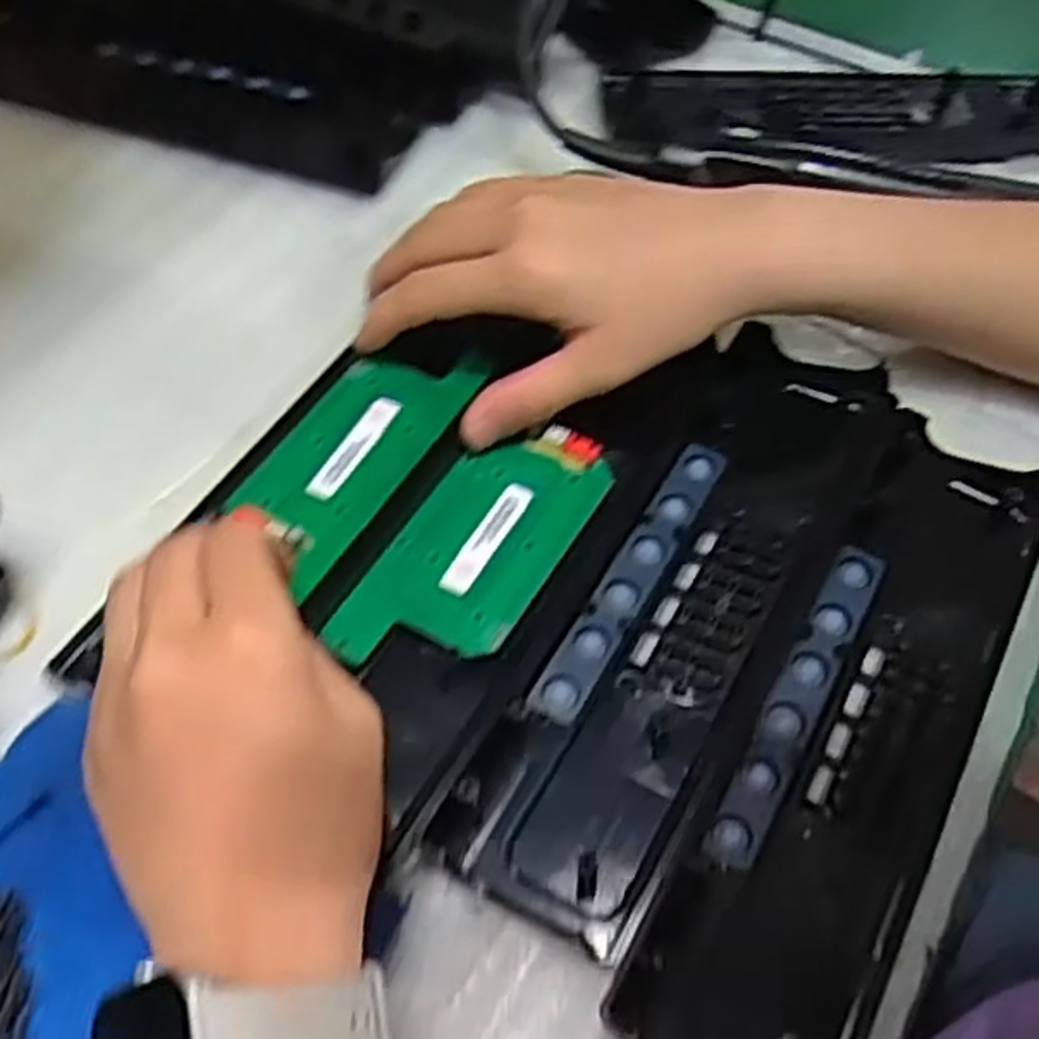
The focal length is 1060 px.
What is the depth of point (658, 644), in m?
0.360
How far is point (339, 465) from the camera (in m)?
0.393
